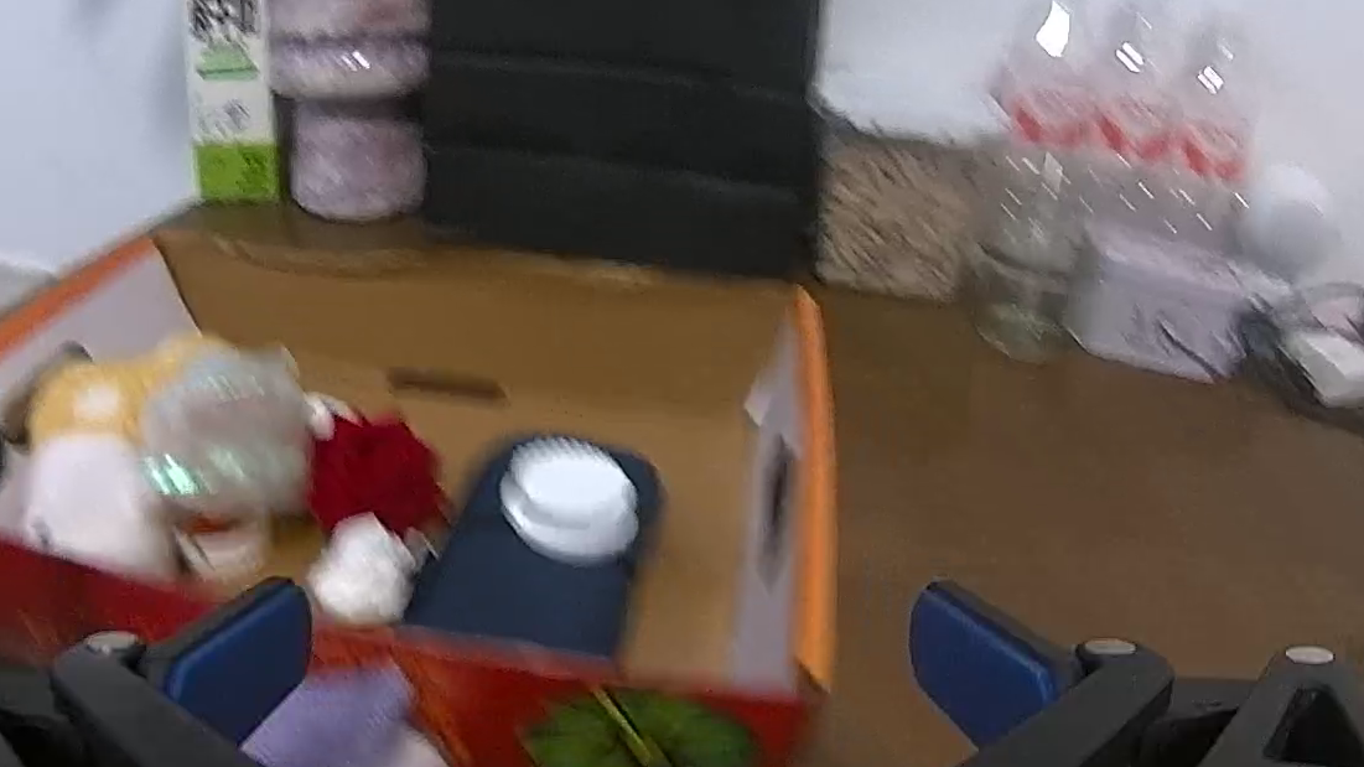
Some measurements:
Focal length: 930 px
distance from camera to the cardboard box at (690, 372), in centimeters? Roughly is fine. 42 cm
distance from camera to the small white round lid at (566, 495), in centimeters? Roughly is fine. 30 cm
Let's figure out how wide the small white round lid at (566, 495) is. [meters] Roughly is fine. 0.04 m
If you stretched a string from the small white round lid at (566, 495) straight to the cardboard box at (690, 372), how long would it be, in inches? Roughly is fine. 5 in
